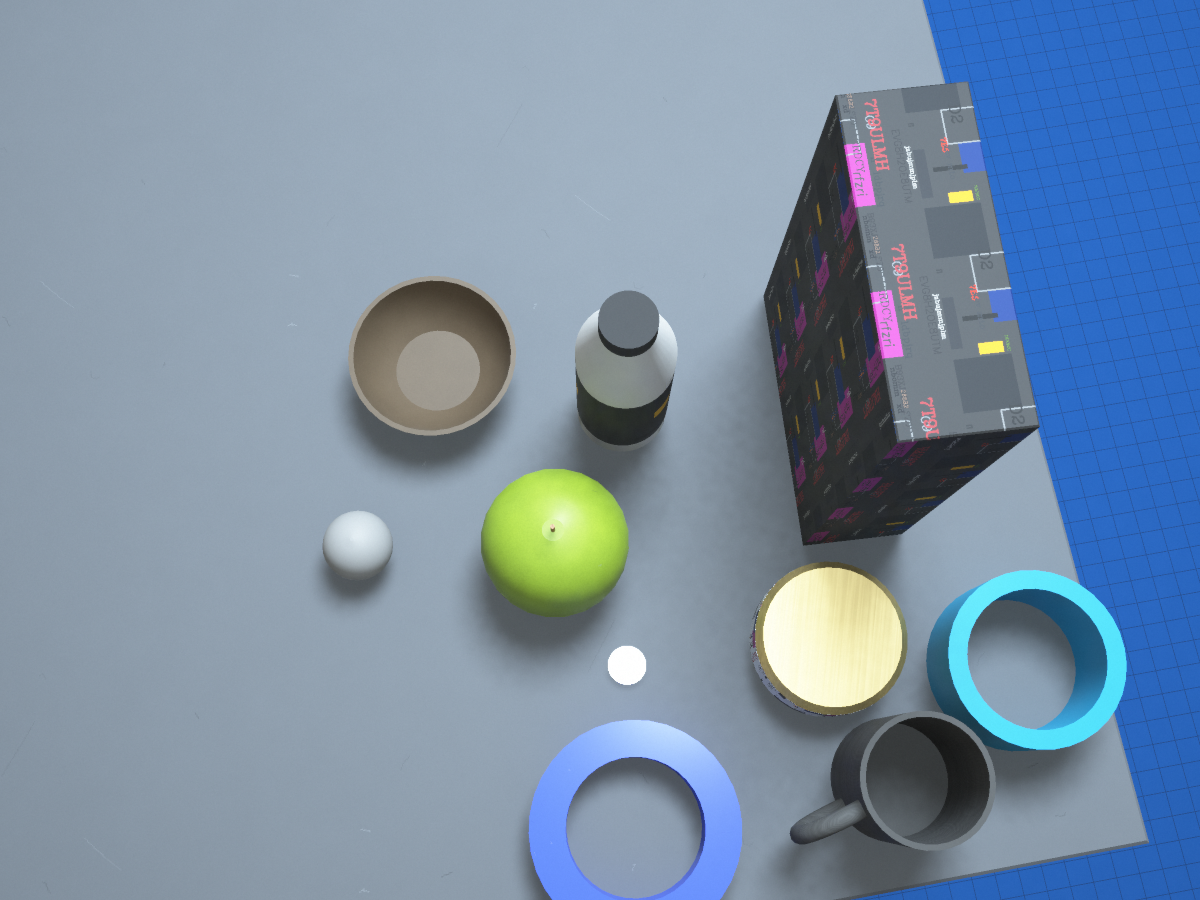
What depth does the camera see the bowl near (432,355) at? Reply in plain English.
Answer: 0.789m.
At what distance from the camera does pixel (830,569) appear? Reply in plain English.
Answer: Its depth is about 0.727m.
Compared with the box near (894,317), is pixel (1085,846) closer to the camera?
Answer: nope
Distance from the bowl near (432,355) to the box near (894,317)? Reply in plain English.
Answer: ~0.335m
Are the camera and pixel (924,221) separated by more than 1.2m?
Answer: nope
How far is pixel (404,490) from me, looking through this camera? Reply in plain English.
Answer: I'd estimate 0.773m.
